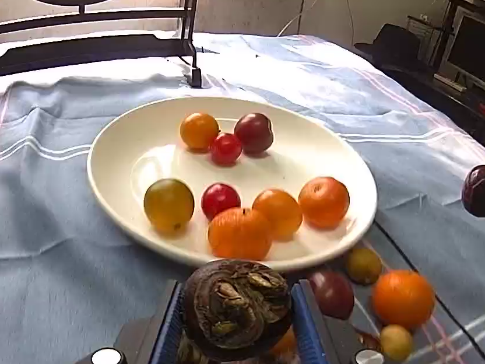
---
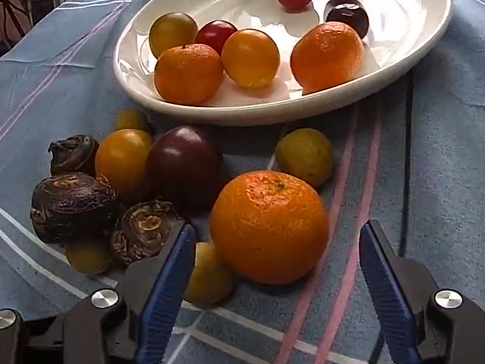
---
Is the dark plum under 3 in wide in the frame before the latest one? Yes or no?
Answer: Yes
